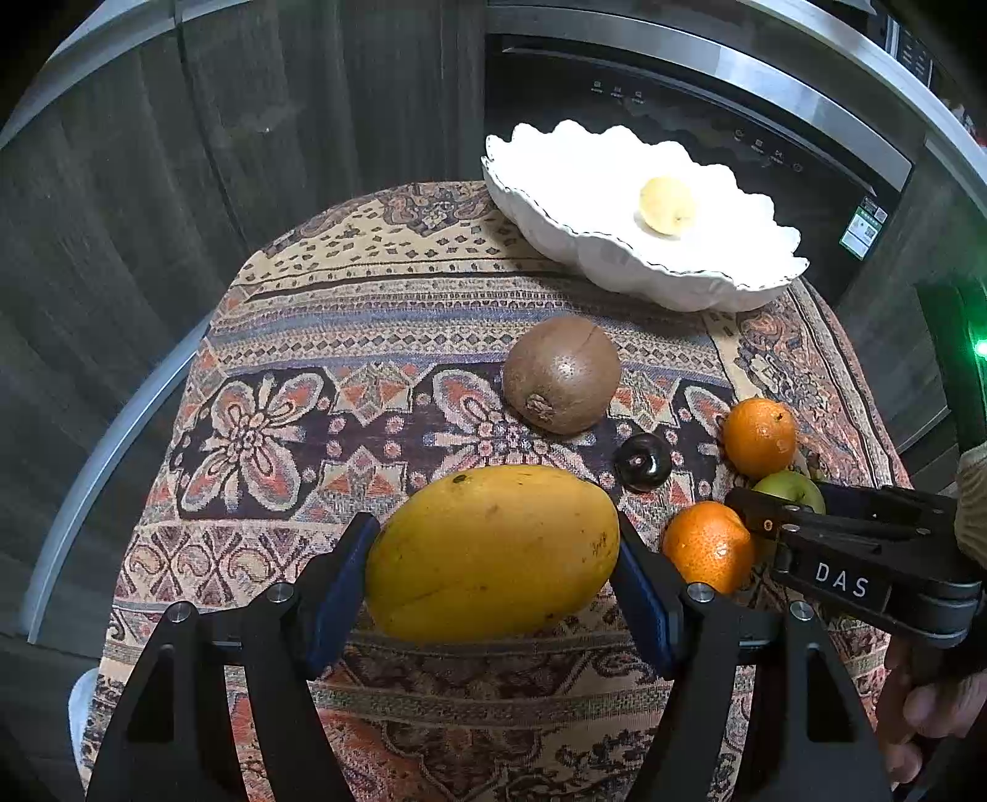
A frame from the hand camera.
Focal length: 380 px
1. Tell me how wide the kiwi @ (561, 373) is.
Around 5.4 cm
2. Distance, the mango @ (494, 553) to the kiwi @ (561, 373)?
Around 10.1 cm
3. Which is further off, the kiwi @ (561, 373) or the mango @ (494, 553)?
The kiwi
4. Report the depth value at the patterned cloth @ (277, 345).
Around 22.7 cm
